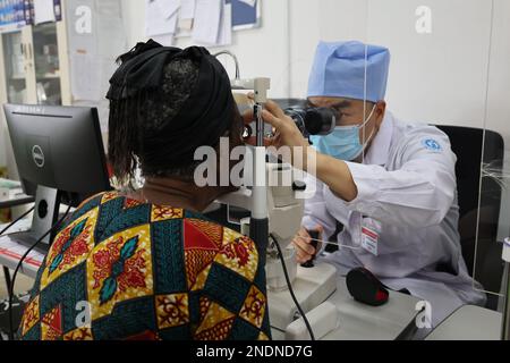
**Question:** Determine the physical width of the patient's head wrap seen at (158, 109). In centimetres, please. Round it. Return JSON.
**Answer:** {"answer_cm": 26}

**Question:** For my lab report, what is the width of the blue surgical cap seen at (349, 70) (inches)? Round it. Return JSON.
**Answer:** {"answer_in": 9}

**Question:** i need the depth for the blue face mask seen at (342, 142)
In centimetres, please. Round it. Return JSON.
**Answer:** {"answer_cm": 202}

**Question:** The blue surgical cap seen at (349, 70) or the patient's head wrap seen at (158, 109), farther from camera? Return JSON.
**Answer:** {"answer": "blue surgical cap"}

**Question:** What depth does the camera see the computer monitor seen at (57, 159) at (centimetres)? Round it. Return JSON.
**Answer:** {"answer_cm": 204}

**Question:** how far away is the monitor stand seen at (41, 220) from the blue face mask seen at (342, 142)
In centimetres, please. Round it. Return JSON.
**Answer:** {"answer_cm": 100}

